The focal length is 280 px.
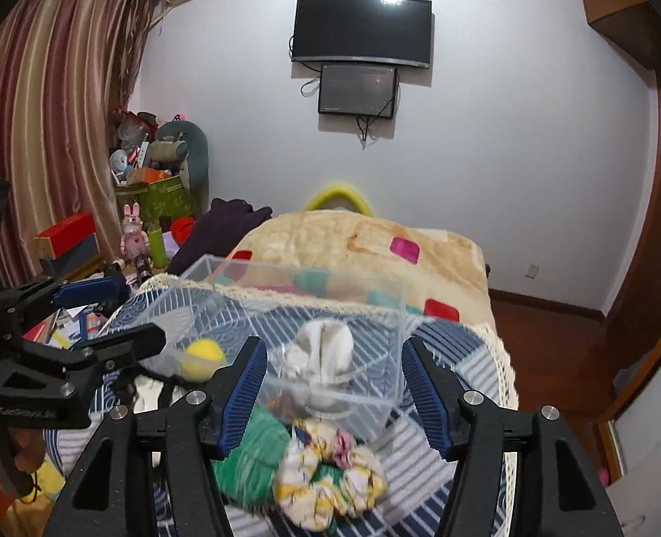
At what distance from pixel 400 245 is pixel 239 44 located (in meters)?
1.557

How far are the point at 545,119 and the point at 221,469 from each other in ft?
5.846

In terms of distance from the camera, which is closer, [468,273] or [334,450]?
[334,450]

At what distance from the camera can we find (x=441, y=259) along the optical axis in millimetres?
730

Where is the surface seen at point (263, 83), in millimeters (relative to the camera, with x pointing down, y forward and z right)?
(-1068, 1312, -388)

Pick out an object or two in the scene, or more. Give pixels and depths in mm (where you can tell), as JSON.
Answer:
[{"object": "beige blanket", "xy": [340, 243], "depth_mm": 737}, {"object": "blue striped cloth", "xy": [448, 342], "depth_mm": 278}, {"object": "yellow ball", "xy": [203, 353]}, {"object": "rolled white sock", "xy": [325, 351], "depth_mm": 222}, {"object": "clear plastic divided box", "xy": [232, 274]}, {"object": "floral scrunchie", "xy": [331, 477], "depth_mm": 145}]

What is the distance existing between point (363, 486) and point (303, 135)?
1.564m

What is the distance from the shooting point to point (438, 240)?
786mm

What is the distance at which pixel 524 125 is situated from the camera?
1068 mm

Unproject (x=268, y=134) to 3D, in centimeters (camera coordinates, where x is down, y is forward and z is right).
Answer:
(-77.7, 145.5, -35.6)

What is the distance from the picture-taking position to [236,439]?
0.228 feet

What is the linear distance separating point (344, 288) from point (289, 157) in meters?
1.379

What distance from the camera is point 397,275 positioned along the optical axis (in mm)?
638

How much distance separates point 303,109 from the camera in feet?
4.425

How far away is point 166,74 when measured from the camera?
4.445 ft

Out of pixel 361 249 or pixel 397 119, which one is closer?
pixel 361 249

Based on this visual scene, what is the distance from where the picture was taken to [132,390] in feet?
0.580

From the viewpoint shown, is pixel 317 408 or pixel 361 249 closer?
pixel 317 408
